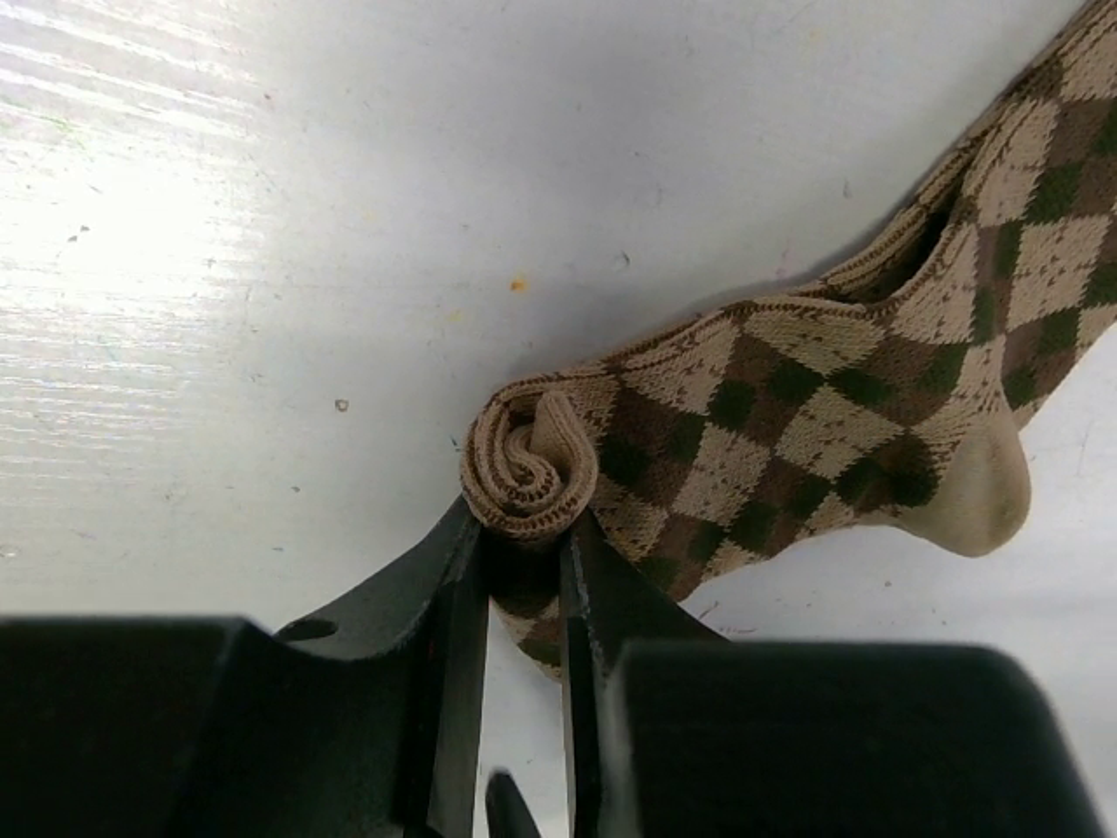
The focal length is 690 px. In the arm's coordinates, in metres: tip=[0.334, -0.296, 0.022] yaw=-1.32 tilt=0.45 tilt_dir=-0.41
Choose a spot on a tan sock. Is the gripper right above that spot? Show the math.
Tan sock: pixel (866, 397)
Where the gripper would land: (528, 504)
Error right in the picture ≈ 0.075 m
Error up in the picture ≈ 0.020 m
Picture right, in the arm's axes = (cos(yaw), sin(yaw)) = (cos(-1.32), sin(-1.32)) = (0.248, -0.969)
Picture up, in the arm's axes = (-sin(yaw), cos(yaw)) = (0.969, 0.248)
Move = error right * picture right + error up * picture up = 0.075 * (0.248, -0.969) + 0.020 * (0.969, 0.248) = (0.038, -0.068) m
New position = tip + move = (0.334, -0.296) + (0.038, -0.068) = (0.372, -0.364) m
Distance to move = sqrt(0.038^2 + (-0.068)^2) = 0.078 m
Lined up (within 0.02 m)? 0.078 >= 0.02, so no
